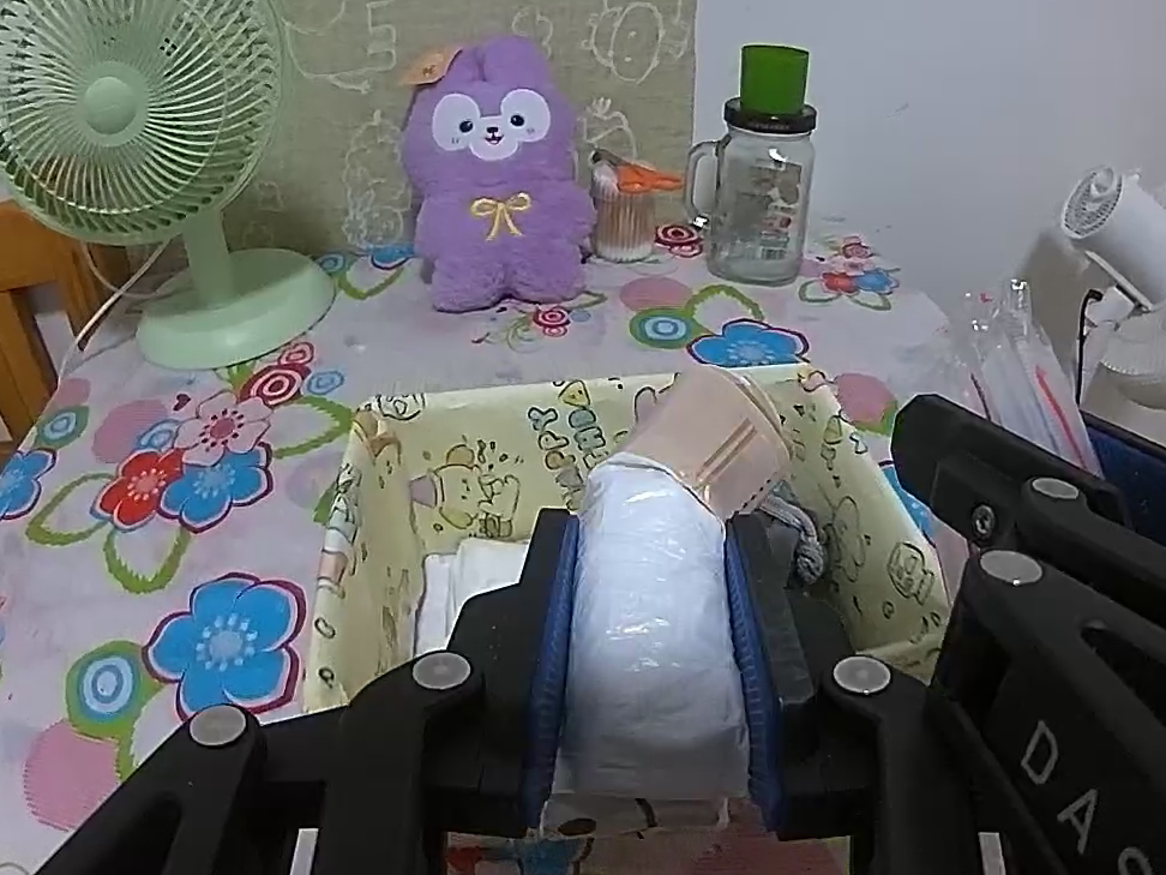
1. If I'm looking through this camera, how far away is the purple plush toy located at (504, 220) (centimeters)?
52.5
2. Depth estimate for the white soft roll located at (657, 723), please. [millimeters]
83
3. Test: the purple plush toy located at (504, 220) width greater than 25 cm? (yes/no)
no
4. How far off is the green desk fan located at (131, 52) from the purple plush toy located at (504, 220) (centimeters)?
28.9
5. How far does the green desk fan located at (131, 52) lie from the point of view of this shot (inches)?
12.7
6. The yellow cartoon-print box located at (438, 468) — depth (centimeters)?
29.9
